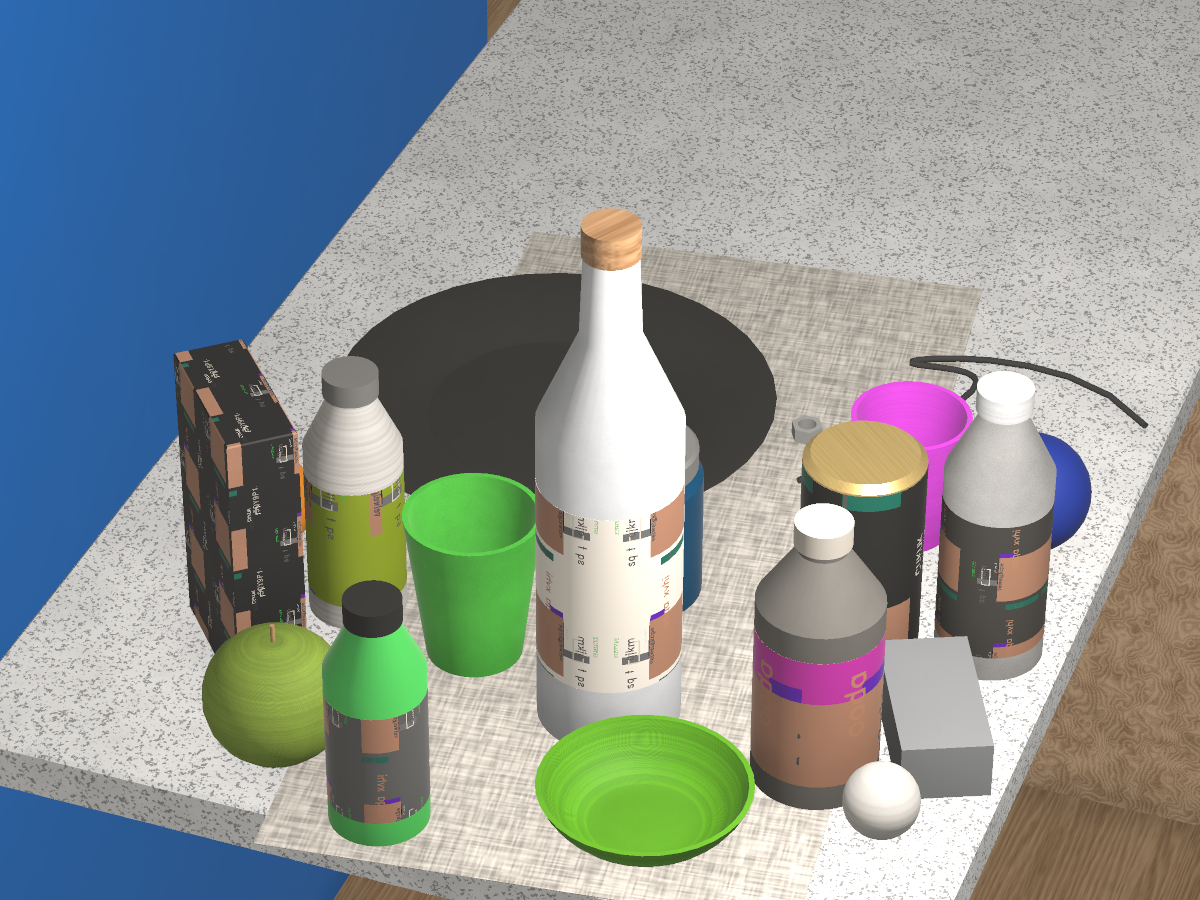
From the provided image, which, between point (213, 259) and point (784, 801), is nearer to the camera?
point (784, 801)

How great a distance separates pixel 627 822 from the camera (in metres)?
2.188

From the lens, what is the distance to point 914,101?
2.781m

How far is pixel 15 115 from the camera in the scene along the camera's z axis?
2.679m

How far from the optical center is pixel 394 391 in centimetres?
249.1

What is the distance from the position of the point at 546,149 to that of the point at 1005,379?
1.918 ft

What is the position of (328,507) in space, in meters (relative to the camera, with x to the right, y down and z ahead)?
(-0.144, 0.030, 2.280)

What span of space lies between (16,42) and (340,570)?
0.526m

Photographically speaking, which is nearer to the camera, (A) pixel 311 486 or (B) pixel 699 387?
(A) pixel 311 486

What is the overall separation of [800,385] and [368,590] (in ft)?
1.530

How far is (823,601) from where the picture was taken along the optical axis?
2.138m

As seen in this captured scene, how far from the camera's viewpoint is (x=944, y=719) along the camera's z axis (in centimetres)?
221.2

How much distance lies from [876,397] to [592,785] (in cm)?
30.7

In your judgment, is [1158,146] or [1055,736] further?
[1055,736]

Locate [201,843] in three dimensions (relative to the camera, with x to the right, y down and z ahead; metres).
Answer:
(-0.301, 0.297, 3.251)

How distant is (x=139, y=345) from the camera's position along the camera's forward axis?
115.75 inches

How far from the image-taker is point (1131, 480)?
2.440m
